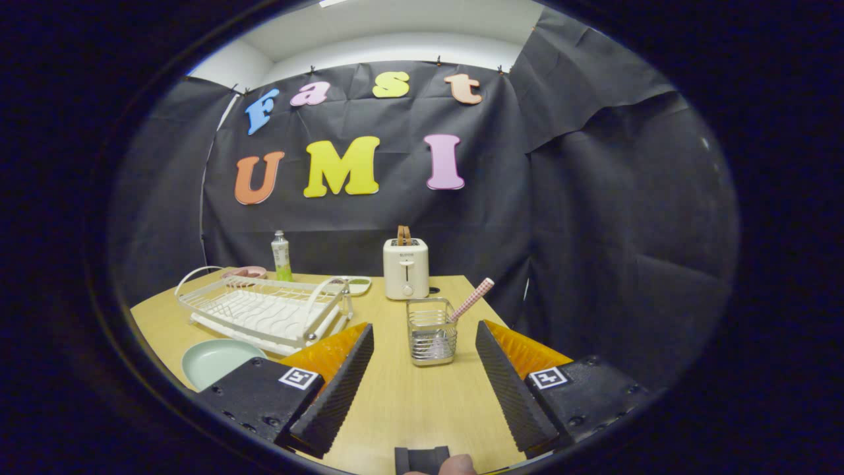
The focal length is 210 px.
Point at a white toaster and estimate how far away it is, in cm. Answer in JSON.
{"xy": [405, 258], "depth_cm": 54.7}
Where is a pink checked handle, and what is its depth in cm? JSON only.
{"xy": [488, 282], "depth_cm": 27.6}
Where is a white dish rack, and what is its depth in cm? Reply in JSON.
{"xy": [277, 314], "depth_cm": 37.3}
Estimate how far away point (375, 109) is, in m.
0.798
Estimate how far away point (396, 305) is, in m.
0.520
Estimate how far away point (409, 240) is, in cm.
62.9
